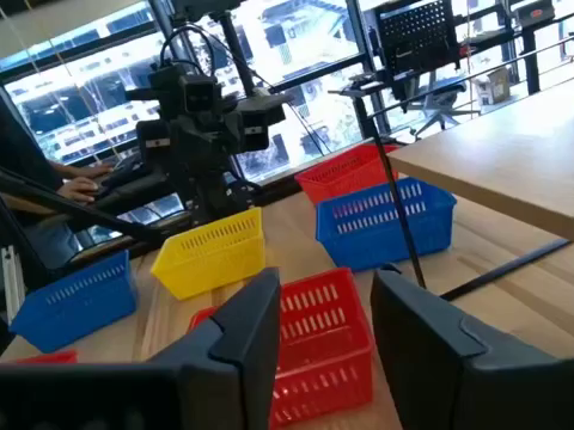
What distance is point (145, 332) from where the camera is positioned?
18.69 inches

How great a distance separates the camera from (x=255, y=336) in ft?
0.217

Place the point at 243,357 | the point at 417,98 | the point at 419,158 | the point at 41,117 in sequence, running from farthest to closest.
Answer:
the point at 41,117 → the point at 417,98 → the point at 419,158 → the point at 243,357

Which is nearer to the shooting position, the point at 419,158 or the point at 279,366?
the point at 419,158

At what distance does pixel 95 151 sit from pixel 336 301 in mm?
3205

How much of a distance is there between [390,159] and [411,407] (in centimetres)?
25.6

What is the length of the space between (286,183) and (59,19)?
294.8 cm

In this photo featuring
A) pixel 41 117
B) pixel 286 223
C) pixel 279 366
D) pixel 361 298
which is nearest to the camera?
pixel 279 366

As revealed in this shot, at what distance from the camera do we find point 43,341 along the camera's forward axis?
1.631 feet

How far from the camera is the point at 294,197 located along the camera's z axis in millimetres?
756

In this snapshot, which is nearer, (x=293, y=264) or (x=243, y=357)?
(x=243, y=357)

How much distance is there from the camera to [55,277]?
0.726 metres

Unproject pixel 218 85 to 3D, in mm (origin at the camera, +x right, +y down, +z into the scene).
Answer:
(-100, -189, 568)

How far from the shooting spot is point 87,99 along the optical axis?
298.0 centimetres

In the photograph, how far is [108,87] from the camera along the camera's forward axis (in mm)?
2969

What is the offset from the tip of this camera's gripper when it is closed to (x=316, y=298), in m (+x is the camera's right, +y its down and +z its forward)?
(0.015, 0.058, 0.249)

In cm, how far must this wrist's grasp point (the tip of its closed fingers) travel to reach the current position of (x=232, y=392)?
6.1

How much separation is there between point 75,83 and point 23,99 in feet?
1.390

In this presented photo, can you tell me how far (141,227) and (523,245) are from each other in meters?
0.617

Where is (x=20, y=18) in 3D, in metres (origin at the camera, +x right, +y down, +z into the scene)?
(-1.921, -1.418, 2.796)

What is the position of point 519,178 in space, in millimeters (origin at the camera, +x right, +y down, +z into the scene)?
(124, -19, 204)

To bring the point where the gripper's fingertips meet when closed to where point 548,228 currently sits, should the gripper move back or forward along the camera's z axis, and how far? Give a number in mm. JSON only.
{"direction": "forward", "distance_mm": 62}

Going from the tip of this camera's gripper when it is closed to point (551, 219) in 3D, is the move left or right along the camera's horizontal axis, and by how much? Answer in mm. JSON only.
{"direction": "right", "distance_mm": 104}

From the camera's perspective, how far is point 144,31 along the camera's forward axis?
2.905 m

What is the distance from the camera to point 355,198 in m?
0.519

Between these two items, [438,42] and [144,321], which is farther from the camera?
[438,42]

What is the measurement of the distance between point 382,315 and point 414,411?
0.074ft
